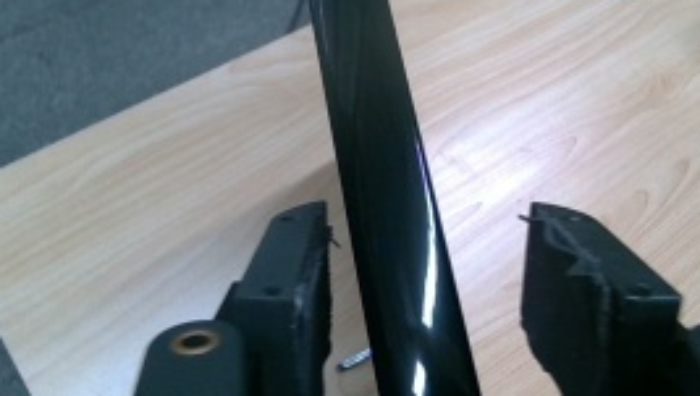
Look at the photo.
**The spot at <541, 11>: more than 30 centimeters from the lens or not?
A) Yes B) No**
A)

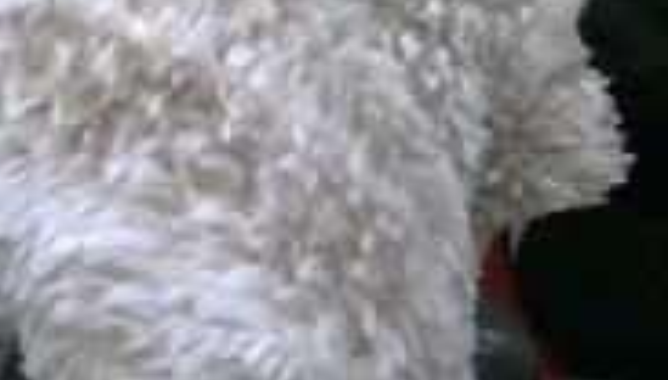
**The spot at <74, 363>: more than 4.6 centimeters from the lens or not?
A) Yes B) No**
A)

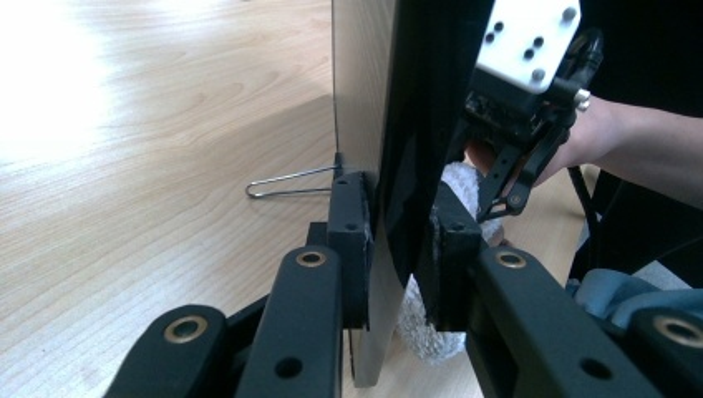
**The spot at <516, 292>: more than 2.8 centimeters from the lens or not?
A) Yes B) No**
A)

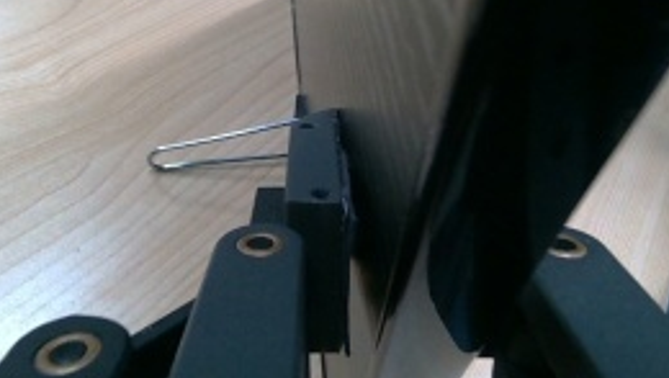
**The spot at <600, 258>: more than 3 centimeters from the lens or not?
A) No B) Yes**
B)

